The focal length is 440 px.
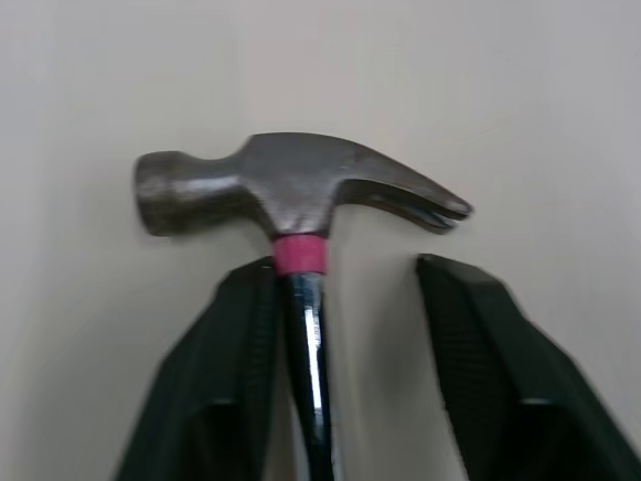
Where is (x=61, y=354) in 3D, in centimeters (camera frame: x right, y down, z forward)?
(-5.7, 2.5, 9.5)

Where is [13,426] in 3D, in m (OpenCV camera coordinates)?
(-0.065, 0.040, 0.092)

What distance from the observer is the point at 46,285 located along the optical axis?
100 millimetres

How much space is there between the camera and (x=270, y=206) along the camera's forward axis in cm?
8.9

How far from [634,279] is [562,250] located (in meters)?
0.02

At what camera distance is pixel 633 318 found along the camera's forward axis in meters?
0.10

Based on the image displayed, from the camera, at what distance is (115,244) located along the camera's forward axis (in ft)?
0.33

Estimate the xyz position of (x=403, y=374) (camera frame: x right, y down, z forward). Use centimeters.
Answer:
(1.8, 2.9, 9.4)

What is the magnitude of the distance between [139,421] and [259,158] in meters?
0.06

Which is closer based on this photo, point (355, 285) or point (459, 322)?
point (459, 322)

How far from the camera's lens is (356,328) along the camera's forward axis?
99 mm

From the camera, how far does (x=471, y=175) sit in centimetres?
10.8

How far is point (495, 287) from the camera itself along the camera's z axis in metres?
0.08

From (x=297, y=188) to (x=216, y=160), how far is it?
0.73 inches

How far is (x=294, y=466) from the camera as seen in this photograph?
0.273 ft

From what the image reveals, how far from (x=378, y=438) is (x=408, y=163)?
65 millimetres

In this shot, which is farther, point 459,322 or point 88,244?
point 88,244

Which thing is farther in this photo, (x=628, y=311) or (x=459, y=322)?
(x=628, y=311)

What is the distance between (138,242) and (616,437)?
0.10m

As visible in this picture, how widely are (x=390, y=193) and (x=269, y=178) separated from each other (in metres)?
0.03

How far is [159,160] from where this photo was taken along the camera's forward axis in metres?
0.09
